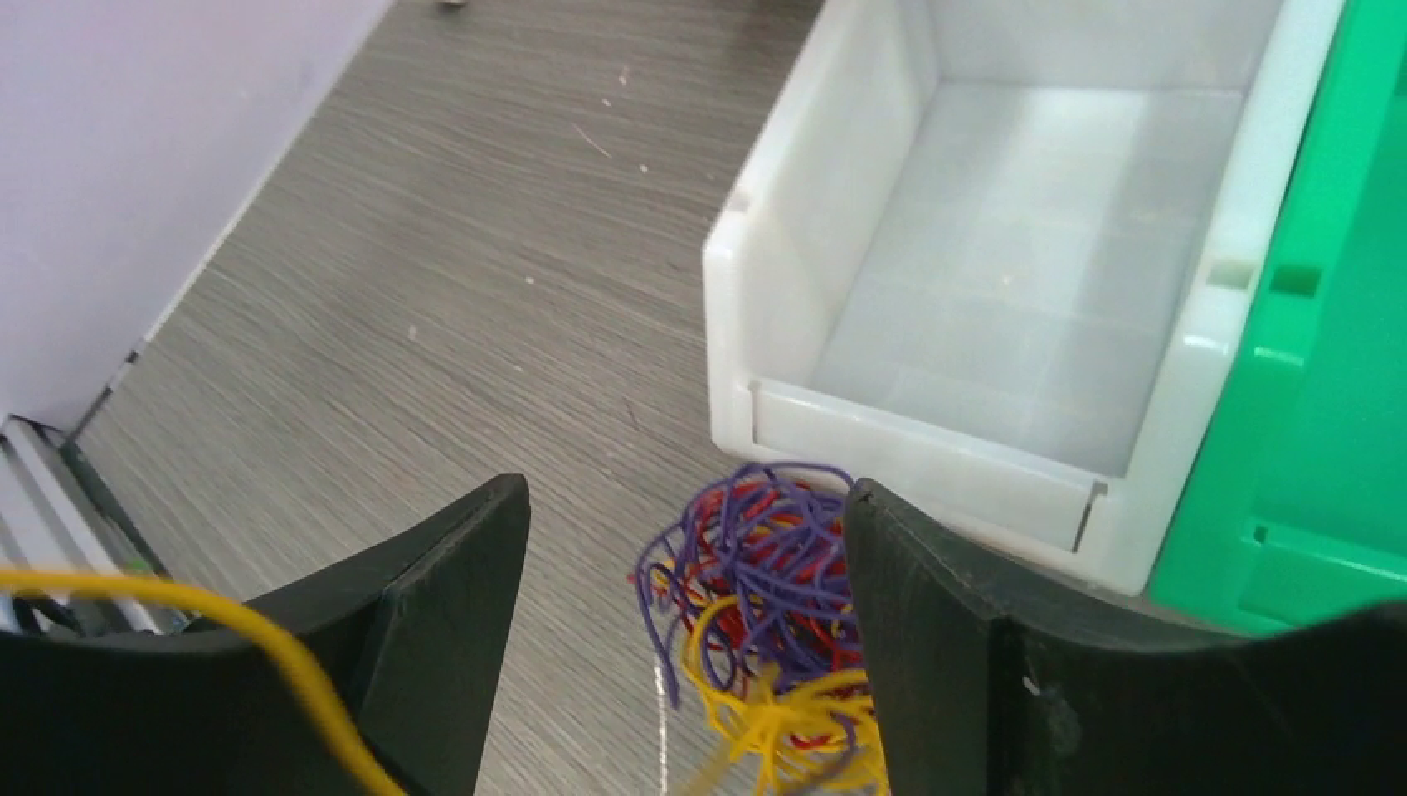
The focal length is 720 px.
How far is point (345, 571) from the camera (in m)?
0.094
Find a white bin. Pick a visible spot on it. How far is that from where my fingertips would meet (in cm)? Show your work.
Where the fingertips would meet: at (680, 494), depth ≈ 14.9 cm
White bin: at (984, 252), depth ≈ 24.3 cm
Forward = object depth - fingertip depth = 24.3 - 14.9 = 9.4 cm
Right of the fingertips ≈ 10.2 cm
Down from the fingertips ≈ -7.0 cm
Distance = √(forward² + right² + down²) = √(9.4² + 10.2² + (-7.0)²) = 15.5 cm
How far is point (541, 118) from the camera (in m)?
0.376
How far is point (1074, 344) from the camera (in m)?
0.219
